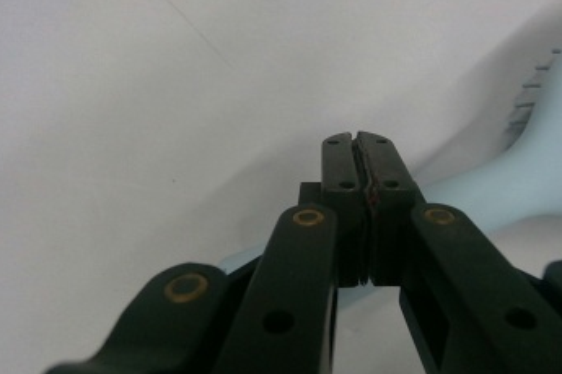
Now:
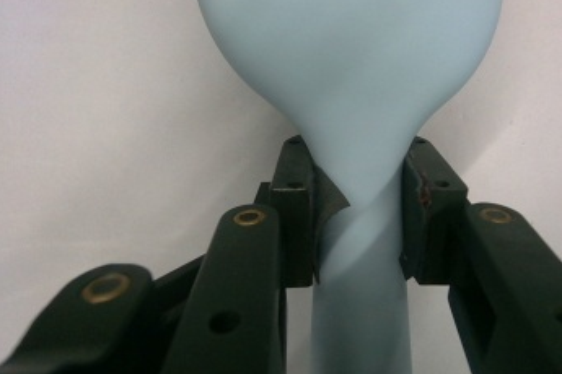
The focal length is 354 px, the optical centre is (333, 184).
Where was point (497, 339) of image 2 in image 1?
on the gripper
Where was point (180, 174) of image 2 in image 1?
hidden
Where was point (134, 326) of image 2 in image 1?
on the gripper
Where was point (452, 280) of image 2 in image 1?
on the gripper
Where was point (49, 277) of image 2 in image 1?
hidden
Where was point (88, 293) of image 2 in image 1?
on the gripper
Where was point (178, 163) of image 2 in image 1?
hidden
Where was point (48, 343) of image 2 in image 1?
on the gripper
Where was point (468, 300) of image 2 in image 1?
on the gripper
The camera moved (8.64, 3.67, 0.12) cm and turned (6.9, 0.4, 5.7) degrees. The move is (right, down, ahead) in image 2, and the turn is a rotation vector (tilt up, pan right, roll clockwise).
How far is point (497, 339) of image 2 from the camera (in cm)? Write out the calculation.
Same point in image 1: it moves with the camera, so can't triangulate
Depth ~ 5.9 cm
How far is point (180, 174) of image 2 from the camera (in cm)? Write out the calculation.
Same point in image 1: hidden, so can't triangulate
Depth ~ 12.6 cm
